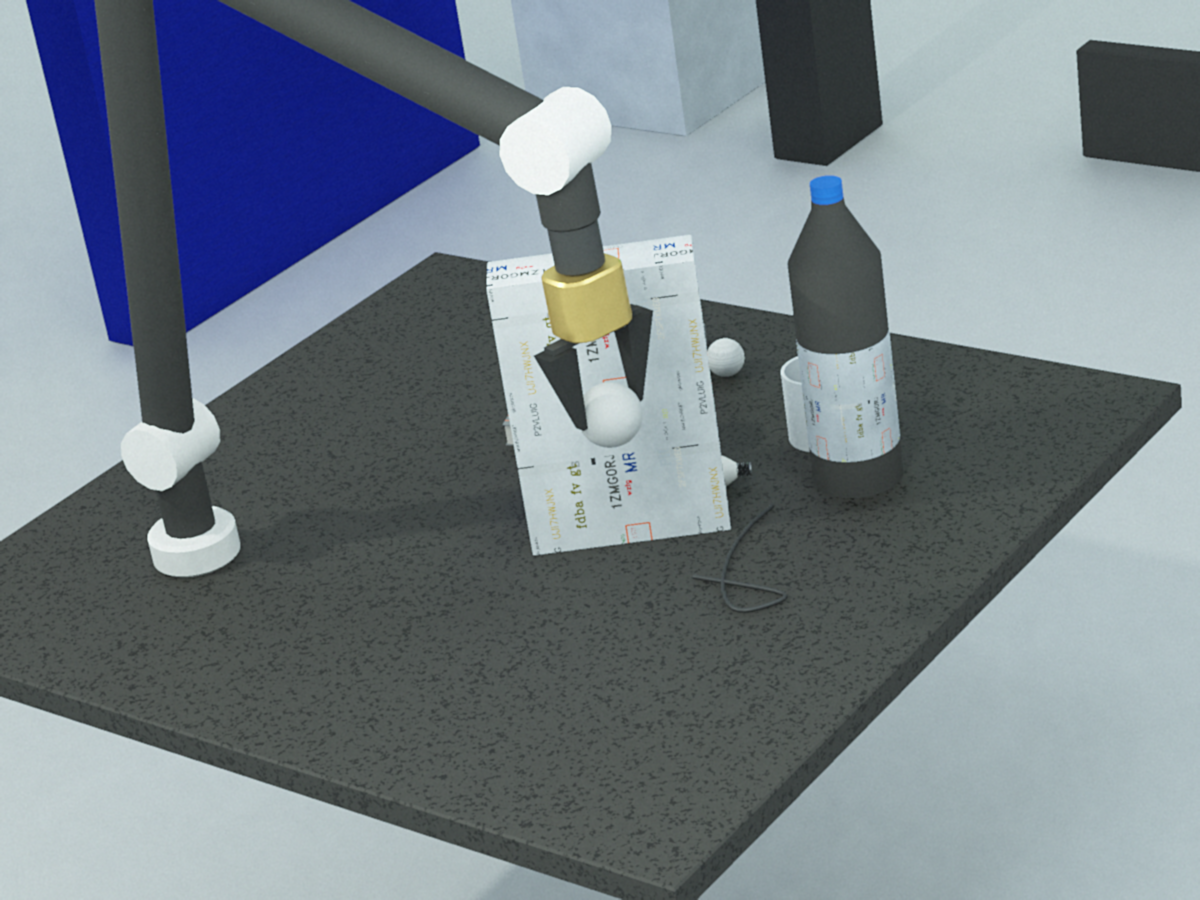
Query: The point at (x=478, y=69) vs the ball at (x=725, y=357), which is nearer the lens?
Result: point at (x=478, y=69)
Query: From where this photo was taken, how far away is the box at (x=676, y=407), in meters? Leave out the unit.
Result: 2.68
Query: Which is nearer to the camera, would you say: the point at (x=883, y=430) or the point at (x=453, y=127)?
Result: point at (x=883, y=430)
Query: Distance of the point at (x=848, y=431) from the lens, in meters? Leave out the unit.
Result: 2.73
Query: Judging from the image, how far is the ball at (x=725, y=357) from the box at (x=676, y=407), in meters? Leave out the unit.
Result: 0.33
Query: What distance is the point at (x=632, y=453) from the camera at, in meters? Leave out the unit.
Result: 2.70
Query: What is the distance between the point at (x=617, y=482) and the point at (x=883, y=430), measured point to point, in meters? Leave out the unit.
Result: 0.26
